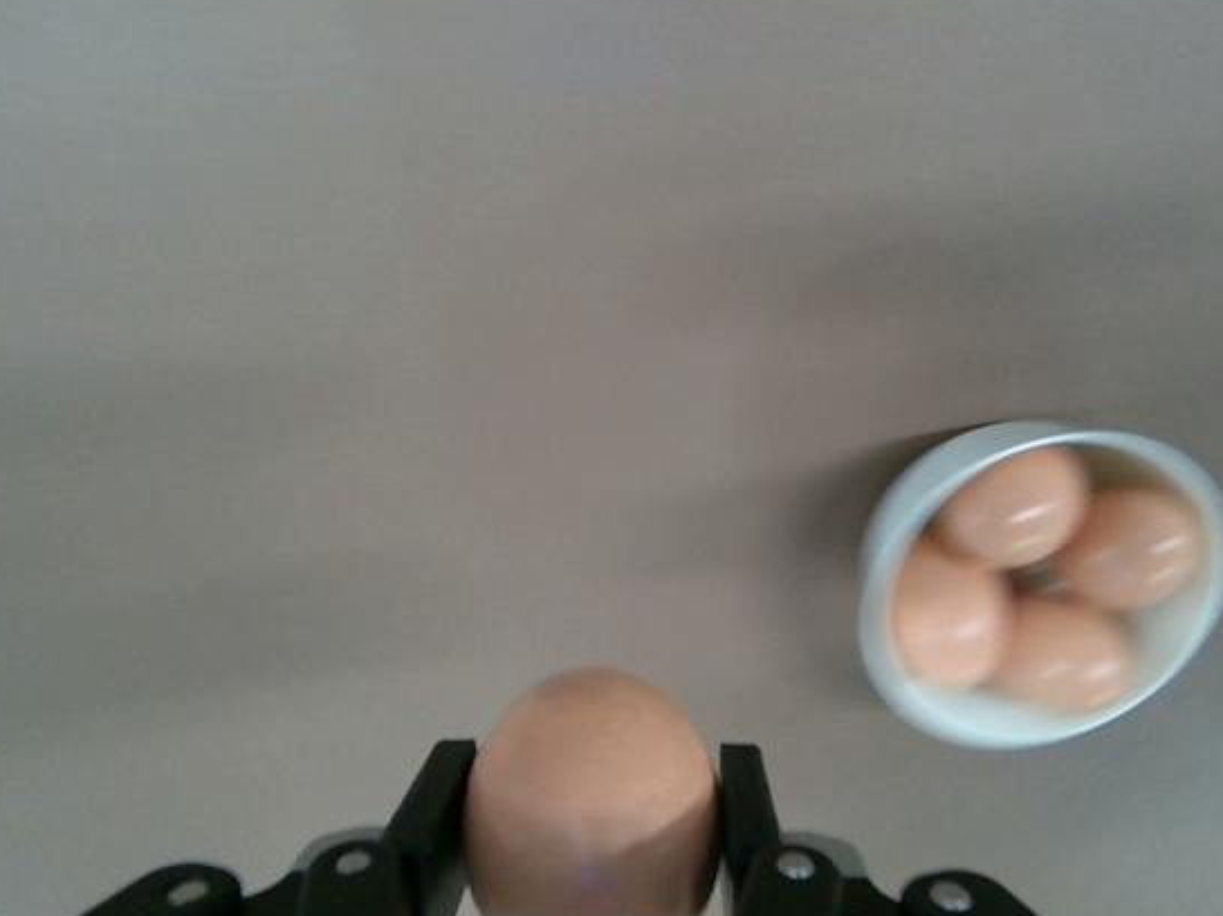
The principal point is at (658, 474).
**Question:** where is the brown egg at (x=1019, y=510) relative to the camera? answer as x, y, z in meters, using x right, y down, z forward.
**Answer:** (0.113, 0.011, 0.272)

